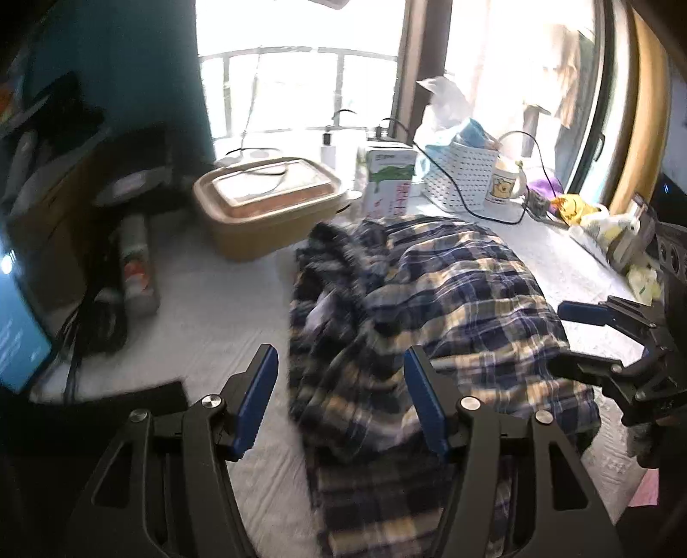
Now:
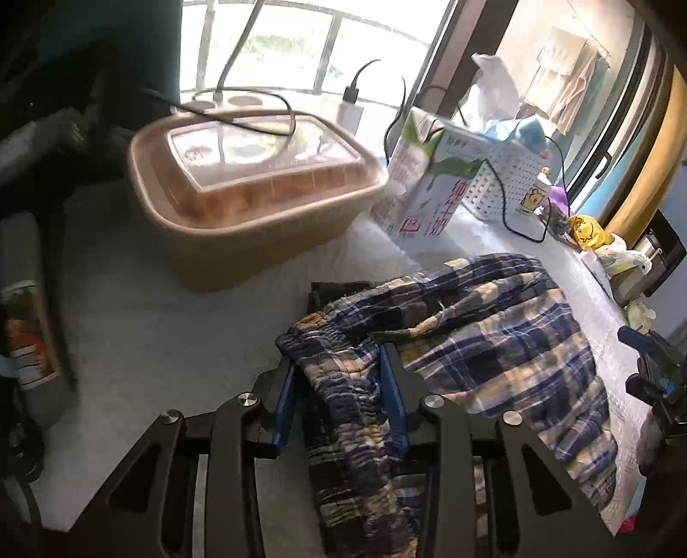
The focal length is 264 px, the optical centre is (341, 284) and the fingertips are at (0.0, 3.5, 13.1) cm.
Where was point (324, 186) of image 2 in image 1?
[304, 198]
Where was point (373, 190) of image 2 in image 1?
[334, 196]
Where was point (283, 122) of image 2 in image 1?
[280, 167]
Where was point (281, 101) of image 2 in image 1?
[279, 153]
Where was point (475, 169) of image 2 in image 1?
[411, 172]
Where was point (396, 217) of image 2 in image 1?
[361, 215]
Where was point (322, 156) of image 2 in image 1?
[304, 182]
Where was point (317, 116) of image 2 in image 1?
[304, 158]
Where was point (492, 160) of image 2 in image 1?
[442, 163]
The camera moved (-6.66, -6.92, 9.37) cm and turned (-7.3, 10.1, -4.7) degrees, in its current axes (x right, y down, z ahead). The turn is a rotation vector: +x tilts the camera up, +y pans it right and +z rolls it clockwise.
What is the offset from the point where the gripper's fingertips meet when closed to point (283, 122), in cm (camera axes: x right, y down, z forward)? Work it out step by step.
Same point in image 1: (280, 167)
Lens distortion: noticeable, but triangulation still works here
Without the rotation = (280, 167) rotated by (7.3, -10.1, 4.7) degrees = (235, 108)
Parallax in x = 235 - 283 = -48 px
Pixels from centre = 235 - 341 = -106 px
Depth = (focal length * move right - pixels from centre * move ahead) / parallax = (264 * (-6.66) - (-106) * 9.37) / (-48) = (-1758.24 - (-993.22)) / (-48) = -765.02 / (-48) = 15.9 cm
Right of the camera ≈ -4.2 cm
Down from the camera ≈ -11.5 cm
Offset = (right, down, depth) - fingertips = (-4.2, -11.5, 15.9) - (0.0, 3.5, 13.1) = (-4.2, -15.0, 2.8) cm
Between the fingers? no
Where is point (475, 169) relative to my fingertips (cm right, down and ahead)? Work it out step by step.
Same point in image 1: (411, 172)
Lens distortion: too large to triangulate
Estimated depth ≈ 18.7 cm
Right of the camera ≈ 11.4 cm
Down from the camera ≈ -9.8 cm
Offset = (right, down, depth) - fingertips = (11.4, -9.8, 18.7) - (0.0, 3.5, 13.1) = (11.4, -13.3, 5.6) cm
Between the fingers? no
